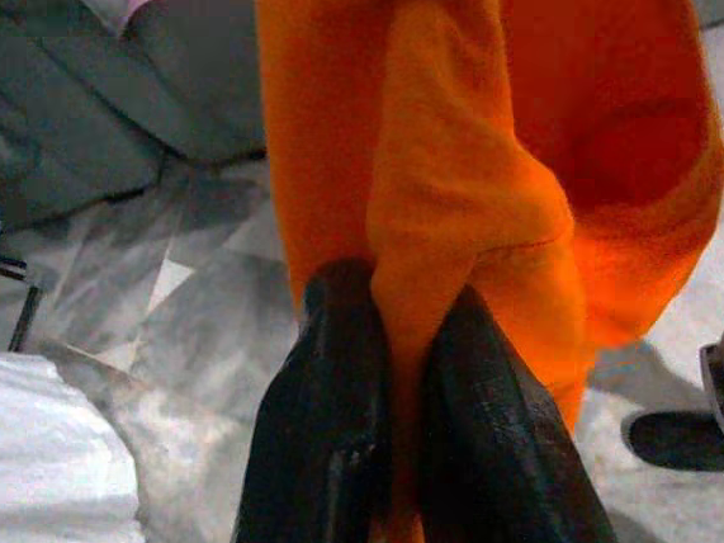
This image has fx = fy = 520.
The distance from the camera to pixel x=110, y=357 exceeds that to pixel x=36, y=391 by 20.3 cm.
The real-world distance between pixel x=110, y=377 and pixel x=413, y=423 is approximately 106.6 cm.
Looking through the camera, pixel x=110, y=377 is about 99.5 cm away.
In this photo, of pixel x=413, y=423 and pixel x=43, y=515, the one closer to the camera is pixel x=413, y=423.
Pixel x=110, y=357 and pixel x=36, y=391 sit about 20.5 cm from each other.
